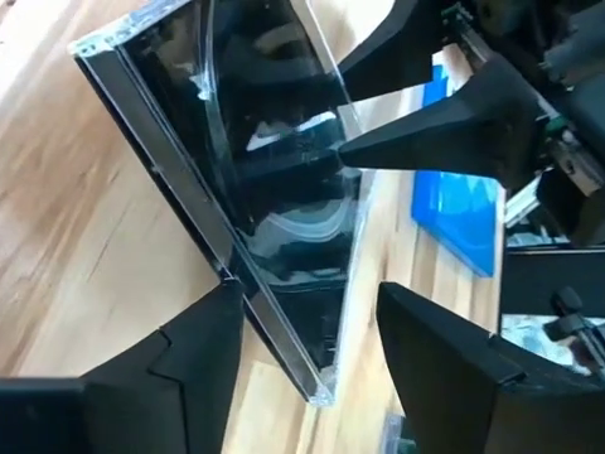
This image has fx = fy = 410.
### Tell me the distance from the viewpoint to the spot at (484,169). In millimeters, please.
It's roughly 167 mm from the lens.

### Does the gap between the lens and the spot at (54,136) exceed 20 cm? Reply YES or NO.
NO.

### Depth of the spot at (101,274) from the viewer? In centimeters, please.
About 12.7 cm.

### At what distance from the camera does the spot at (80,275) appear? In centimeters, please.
It's 12.2 cm away.

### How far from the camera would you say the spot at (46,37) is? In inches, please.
Around 4.6 in.

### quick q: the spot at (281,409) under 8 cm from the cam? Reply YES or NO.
NO.

